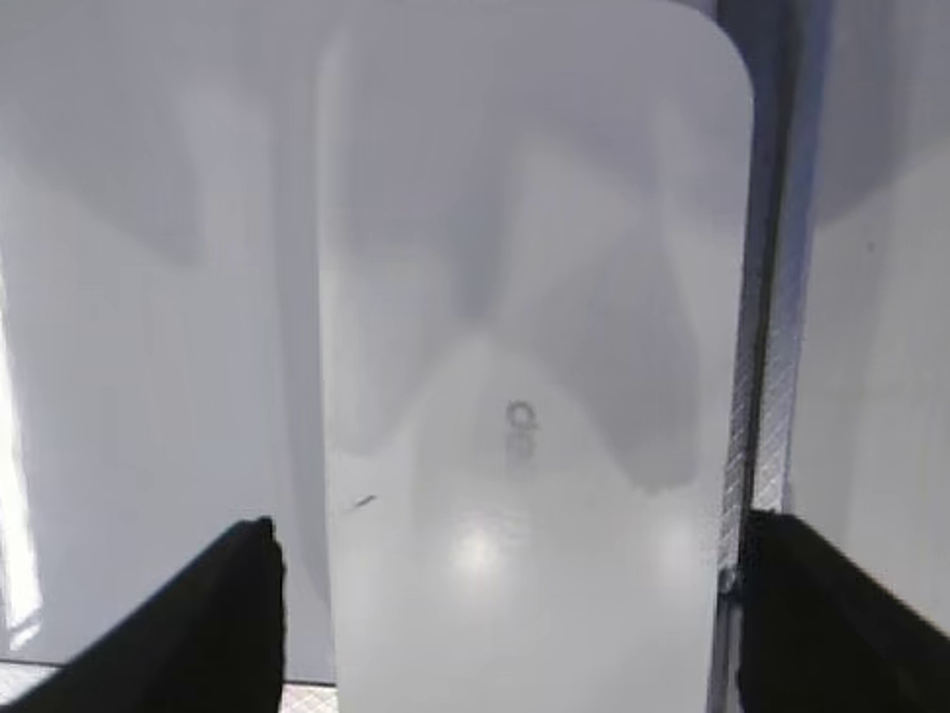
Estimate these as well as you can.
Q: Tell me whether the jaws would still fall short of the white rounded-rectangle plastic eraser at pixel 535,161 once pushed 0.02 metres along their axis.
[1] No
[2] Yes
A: [2] Yes
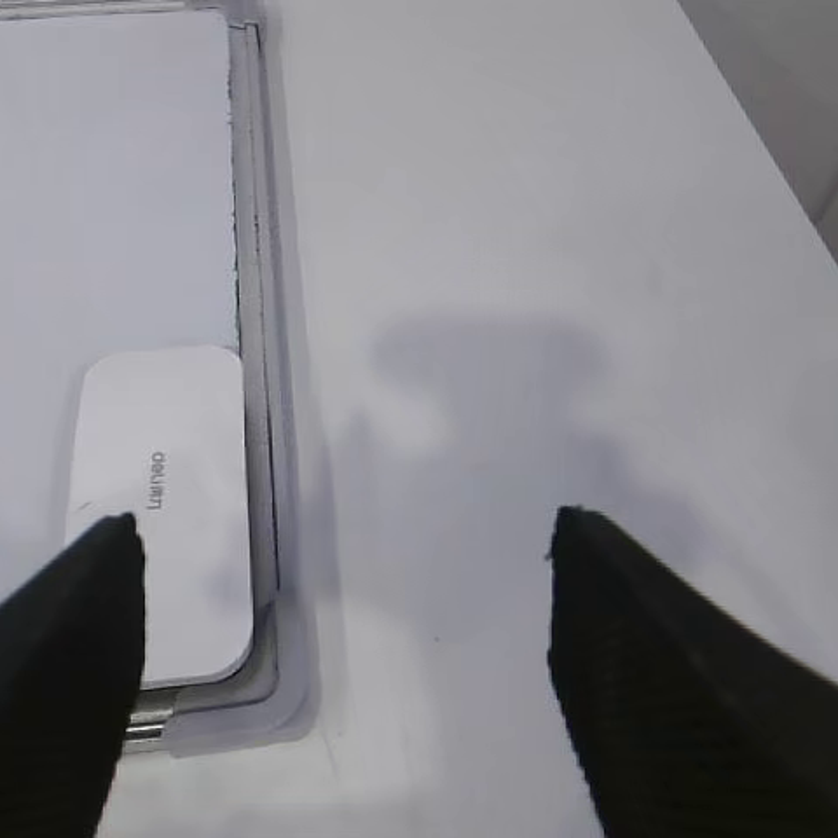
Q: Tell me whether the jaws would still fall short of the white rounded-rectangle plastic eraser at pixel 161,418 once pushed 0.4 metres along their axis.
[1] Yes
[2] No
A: [2] No
